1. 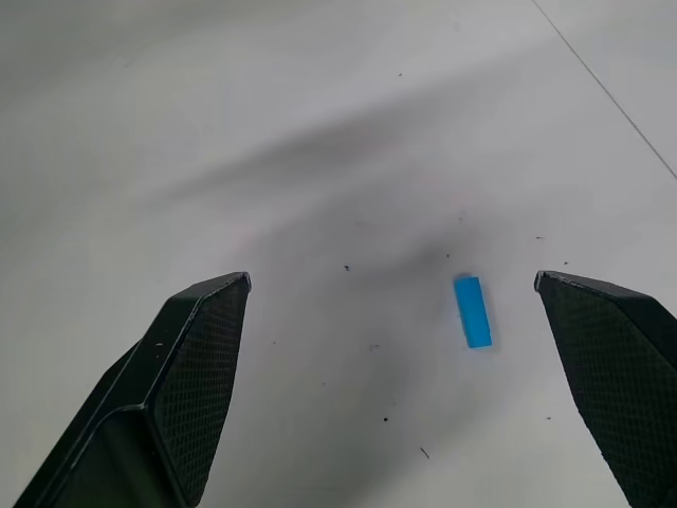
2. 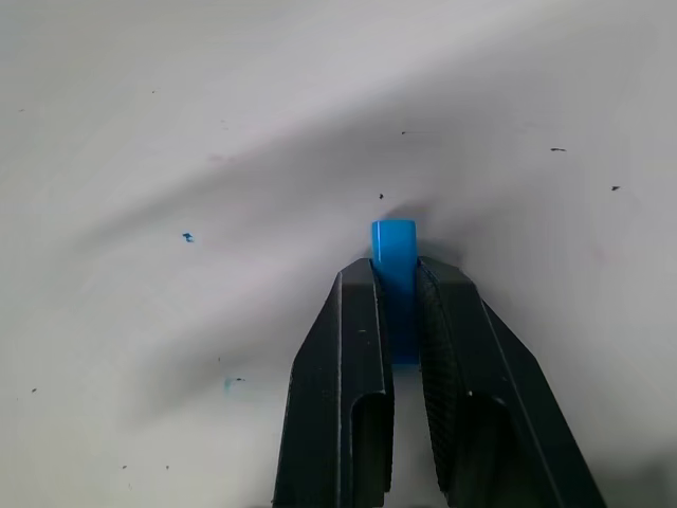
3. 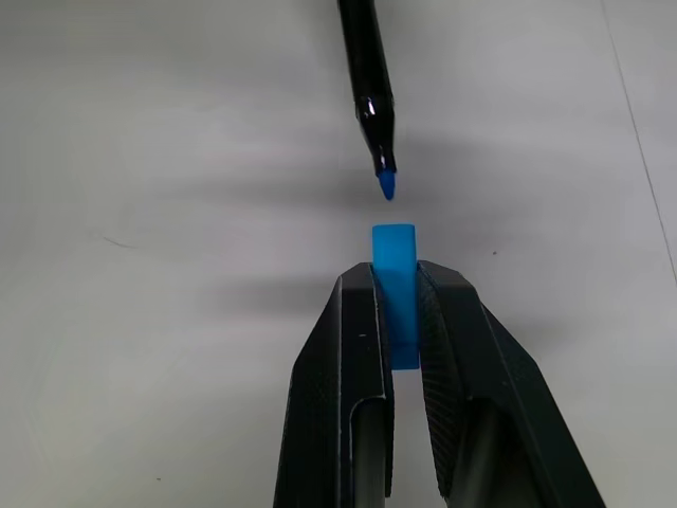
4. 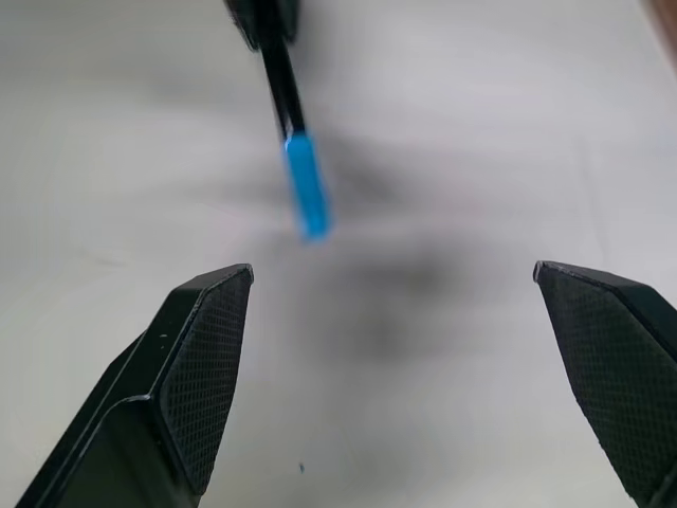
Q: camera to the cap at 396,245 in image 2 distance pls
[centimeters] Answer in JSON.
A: {"value_cm": 9.3}
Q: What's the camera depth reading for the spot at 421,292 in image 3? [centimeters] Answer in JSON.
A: {"value_cm": 8.8}
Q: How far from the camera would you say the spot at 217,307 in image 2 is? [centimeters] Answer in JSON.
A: {"value_cm": 10.5}
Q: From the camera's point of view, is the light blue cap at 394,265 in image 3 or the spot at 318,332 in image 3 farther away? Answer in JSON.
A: {"value": "light blue cap at 394,265 in image 3"}
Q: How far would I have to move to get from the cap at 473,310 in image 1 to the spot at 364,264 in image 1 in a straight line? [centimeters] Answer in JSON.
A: {"value_cm": 5.5}
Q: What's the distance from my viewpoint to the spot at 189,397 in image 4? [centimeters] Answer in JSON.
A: {"value_cm": 6.6}
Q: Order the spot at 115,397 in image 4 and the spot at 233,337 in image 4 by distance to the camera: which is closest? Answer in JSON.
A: {"value": "spot at 115,397 in image 4"}
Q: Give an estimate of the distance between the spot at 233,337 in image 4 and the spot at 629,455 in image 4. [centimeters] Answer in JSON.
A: {"value_cm": 7.6}
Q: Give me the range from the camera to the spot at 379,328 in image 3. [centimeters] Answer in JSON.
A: {"value_cm": 7.0}
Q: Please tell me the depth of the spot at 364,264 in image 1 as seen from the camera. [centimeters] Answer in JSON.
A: {"value_cm": 19.9}
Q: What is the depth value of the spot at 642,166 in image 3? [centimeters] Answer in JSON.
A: {"value_cm": 27.0}
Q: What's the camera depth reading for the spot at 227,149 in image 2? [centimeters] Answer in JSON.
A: {"value_cm": 11.5}
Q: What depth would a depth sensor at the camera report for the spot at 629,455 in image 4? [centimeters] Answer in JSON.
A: {"value_cm": 7.0}
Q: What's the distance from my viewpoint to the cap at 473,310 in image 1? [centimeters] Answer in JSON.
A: {"value_cm": 19.2}
